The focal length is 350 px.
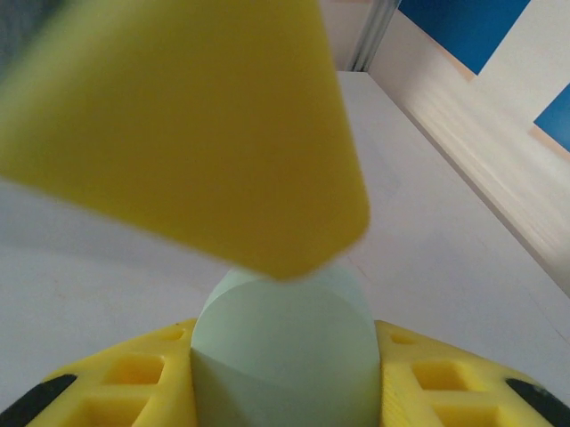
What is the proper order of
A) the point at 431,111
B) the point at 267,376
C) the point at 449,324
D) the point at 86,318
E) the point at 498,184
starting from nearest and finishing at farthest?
the point at 267,376 → the point at 86,318 → the point at 449,324 → the point at 498,184 → the point at 431,111

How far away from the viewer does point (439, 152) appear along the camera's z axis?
642 millimetres

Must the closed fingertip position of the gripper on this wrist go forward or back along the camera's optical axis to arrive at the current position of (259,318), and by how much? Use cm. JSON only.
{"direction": "back", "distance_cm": 2.6}

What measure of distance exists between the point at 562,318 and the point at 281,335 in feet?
1.746

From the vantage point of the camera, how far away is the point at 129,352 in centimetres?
7.0

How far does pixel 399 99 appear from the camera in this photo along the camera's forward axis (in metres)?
0.734

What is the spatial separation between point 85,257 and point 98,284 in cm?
3.4

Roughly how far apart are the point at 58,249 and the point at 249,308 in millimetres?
348

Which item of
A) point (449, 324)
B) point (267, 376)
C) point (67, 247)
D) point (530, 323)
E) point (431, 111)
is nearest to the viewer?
point (267, 376)

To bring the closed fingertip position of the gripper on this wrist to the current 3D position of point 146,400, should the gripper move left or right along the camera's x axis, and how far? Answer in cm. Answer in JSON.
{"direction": "left", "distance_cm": 2.4}

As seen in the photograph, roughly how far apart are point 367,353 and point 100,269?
33.3cm

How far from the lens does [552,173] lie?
0.493 metres

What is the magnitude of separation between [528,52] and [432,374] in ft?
1.987

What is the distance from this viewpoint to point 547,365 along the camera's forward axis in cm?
39.3

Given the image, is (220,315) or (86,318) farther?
(86,318)

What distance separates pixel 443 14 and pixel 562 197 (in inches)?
14.60

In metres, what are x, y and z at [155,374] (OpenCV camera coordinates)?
(-0.025, 0.032, 0.068)

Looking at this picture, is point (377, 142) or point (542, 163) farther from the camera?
point (377, 142)

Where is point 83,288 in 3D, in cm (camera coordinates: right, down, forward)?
(-18.6, 7.0, 32.3)

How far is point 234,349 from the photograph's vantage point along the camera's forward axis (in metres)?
0.071

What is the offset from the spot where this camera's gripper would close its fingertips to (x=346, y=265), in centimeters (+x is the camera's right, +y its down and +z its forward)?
(7.4, 2.8, 32.3)

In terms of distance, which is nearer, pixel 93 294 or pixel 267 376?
pixel 267 376

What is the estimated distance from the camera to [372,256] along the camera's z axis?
0.436 meters

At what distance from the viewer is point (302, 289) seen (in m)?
0.069

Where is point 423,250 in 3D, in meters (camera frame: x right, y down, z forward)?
(0.186, 0.049, 0.464)

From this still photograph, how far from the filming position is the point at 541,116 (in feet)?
1.626

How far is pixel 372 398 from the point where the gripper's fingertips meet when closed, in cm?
3.9
